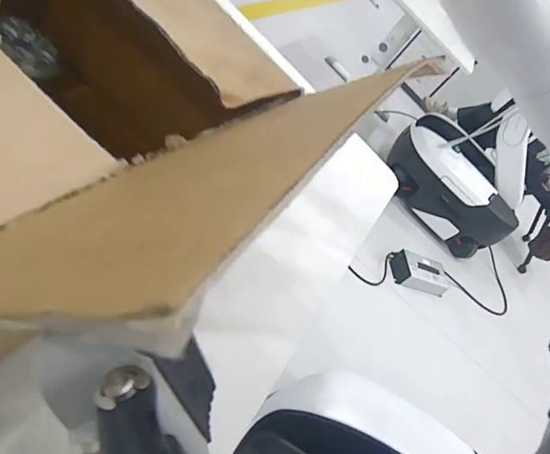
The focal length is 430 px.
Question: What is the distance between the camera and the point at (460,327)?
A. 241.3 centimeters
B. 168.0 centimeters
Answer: B. 168.0 centimeters

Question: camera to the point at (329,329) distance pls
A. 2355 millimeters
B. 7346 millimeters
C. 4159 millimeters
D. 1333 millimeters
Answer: D. 1333 millimeters

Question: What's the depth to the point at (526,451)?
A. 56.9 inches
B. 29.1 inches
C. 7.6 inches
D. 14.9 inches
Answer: A. 56.9 inches

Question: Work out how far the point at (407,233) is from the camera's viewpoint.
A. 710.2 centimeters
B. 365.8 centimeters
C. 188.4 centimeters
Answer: C. 188.4 centimeters

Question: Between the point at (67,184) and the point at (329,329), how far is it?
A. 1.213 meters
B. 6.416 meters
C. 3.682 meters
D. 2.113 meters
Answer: A. 1.213 meters

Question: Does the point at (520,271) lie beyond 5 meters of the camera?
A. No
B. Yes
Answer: A. No

